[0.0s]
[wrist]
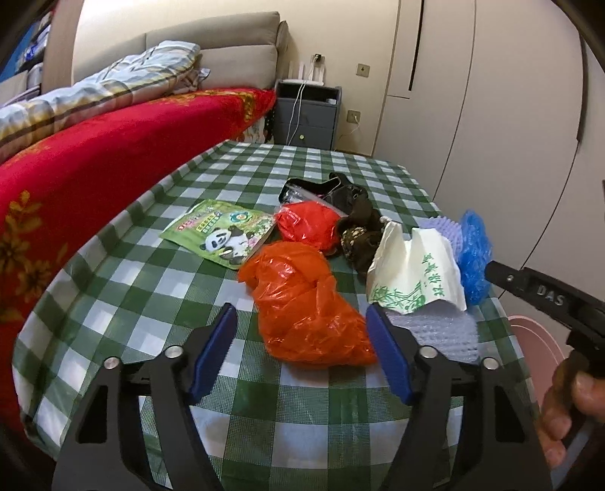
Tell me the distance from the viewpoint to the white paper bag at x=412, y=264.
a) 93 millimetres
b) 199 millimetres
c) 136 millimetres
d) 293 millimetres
b
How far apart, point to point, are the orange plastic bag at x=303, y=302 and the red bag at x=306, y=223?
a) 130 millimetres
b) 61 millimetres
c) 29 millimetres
a
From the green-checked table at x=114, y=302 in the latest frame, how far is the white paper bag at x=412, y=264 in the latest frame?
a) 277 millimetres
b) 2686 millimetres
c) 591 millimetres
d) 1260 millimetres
a
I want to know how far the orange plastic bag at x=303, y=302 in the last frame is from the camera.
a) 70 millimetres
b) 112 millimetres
b
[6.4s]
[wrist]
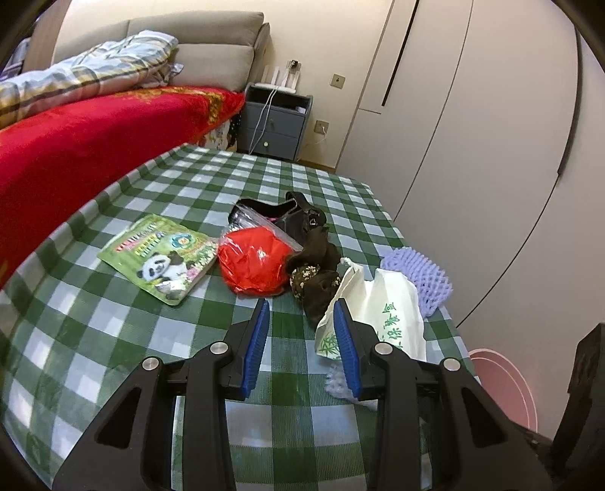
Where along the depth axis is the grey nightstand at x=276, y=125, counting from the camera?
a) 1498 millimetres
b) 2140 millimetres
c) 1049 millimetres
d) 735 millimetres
c
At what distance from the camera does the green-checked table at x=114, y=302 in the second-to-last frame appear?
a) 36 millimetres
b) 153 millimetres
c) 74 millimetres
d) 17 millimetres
b
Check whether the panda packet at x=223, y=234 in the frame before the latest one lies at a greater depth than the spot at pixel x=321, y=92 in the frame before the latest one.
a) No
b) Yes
a
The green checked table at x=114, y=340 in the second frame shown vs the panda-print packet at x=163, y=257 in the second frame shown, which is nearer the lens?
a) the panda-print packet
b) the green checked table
b
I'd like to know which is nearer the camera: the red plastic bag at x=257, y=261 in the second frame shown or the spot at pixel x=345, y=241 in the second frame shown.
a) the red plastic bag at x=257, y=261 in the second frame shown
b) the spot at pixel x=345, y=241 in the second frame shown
a
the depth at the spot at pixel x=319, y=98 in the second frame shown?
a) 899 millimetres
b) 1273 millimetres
b
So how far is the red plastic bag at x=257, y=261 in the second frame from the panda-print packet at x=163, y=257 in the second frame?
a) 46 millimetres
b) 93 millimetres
b
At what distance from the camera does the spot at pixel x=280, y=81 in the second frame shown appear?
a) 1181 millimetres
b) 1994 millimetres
a
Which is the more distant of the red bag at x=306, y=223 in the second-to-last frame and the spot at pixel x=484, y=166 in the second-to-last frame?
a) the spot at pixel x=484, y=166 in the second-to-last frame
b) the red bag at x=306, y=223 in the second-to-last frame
a
